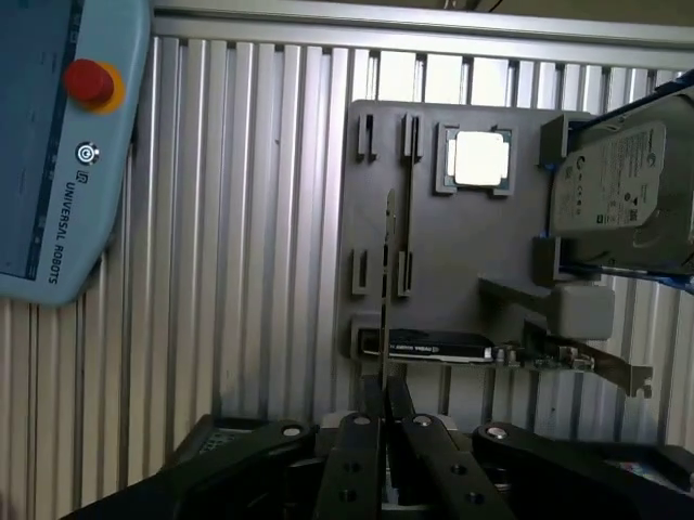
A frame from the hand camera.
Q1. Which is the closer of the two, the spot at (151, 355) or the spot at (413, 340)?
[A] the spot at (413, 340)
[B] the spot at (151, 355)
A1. A

